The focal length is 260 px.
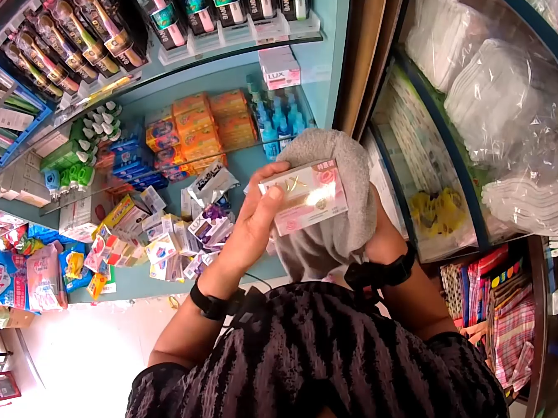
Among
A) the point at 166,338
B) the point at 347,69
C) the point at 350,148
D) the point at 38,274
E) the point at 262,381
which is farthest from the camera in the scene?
the point at 38,274

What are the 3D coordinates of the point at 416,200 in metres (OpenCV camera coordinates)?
(0.300, -0.023, 0.496)

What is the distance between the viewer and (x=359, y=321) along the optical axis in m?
0.237

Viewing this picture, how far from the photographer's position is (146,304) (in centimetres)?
138.0

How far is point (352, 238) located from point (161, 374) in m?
0.291

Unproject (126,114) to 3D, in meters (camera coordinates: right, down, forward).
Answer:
(-0.514, -0.335, 0.718)

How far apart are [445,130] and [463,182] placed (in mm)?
86

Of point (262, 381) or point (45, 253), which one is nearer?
point (262, 381)

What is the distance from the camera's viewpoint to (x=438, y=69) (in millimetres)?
305

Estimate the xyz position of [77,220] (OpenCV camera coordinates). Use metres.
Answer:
(-0.727, 0.030, 0.712)

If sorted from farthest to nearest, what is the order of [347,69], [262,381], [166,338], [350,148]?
[347,69] > [166,338] > [350,148] > [262,381]

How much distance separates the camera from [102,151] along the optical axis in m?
0.746

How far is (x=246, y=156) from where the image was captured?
0.908 meters

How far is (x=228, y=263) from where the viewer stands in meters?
0.299

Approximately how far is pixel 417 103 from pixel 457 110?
112 millimetres

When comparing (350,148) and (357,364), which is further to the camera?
(350,148)

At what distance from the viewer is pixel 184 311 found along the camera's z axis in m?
0.321

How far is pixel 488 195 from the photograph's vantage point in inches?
10.32

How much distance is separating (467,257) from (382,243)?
952 mm

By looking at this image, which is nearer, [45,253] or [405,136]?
[405,136]

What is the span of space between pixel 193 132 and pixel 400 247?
67.5 centimetres

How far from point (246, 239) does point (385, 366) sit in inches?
7.89

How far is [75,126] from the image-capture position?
59.4 centimetres
